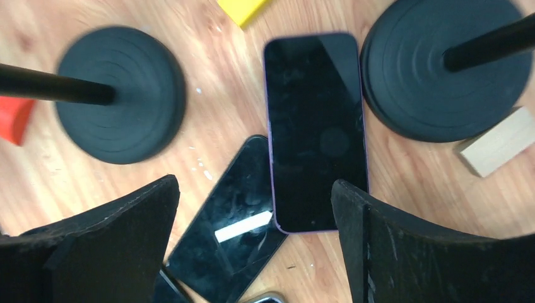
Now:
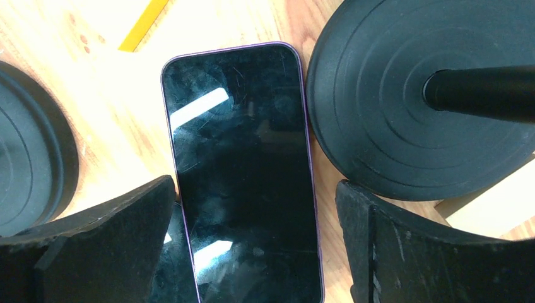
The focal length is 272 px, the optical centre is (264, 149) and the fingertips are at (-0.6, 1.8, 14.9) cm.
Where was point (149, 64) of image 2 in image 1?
[253, 40]
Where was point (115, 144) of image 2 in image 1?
[218, 96]
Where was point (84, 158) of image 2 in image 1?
[192, 105]
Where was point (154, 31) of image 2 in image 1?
[260, 19]
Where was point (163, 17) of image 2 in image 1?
[267, 9]
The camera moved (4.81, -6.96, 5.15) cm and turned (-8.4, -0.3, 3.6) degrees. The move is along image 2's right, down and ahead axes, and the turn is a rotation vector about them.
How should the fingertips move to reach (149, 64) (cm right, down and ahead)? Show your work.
Same point in image 1: (253, 40)
Lens distortion: small
With the camera's turn undone = (253, 40) rotated by (8.4, 0.3, -3.6) degrees = (245, -9)
Shift in x = 245 − 149 = 96 px
Pixels from centre = 245 − 264 = -19 px
Depth = (focal length × move right − pixels from centre × move ahead) / shift = (272 × 4.81 − (-19) × 5.15) / 96 = (1308.32 − (-97.85)) / 96 = 1406.17 / 96 = 14.6 cm
Right of the camera = (x − centre x) × depth / focal length = (149 − 264) × 14.6 / 272 = -6.2 cm
Down from the camera = (y − centre y) × depth / focal length = (64 − 149) × 14.6 / 272 = -4.6 cm
Offset = (right, down, depth) − fingertips = (-6.2, -4.6, 14.6) − (-0.6, 1.8, 14.9) = (-5.6, -6.4, -0.3) cm
If I closed now, would that point be between the fingertips? no
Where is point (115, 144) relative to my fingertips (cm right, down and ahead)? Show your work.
Same point in image 1: (218, 96)
Lens distortion: small
With the camera's turn undone = (218, 96) rotated by (8.4, 0.3, -3.6) degrees = (213, 56)
Shift in x = 213 − 115 = 98 px
Pixels from centre = 213 − 264 = -51 px
Depth = (focal length × move right − pixels from centre × move ahead) / shift = (272 × 4.81 − (-51) × 5.15) / 98 = (1308.32 − (-262.65)) / 98 = 1570.97 / 98 = 16.0 cm
Right of the camera = (x − centre x) × depth / focal length = (115 − 264) × 16.0 / 272 = -8.8 cm
Down from the camera = (y − centre y) × depth / focal length = (144 − 149) × 16.0 / 272 = -0.3 cm
Offset = (right, down, depth) − fingertips = (-8.8, -0.3, 16.0) − (-0.6, 1.8, 14.9) = (-8.2, -2.1, 1.1) cm
If I closed now, would that point be between the fingertips? no
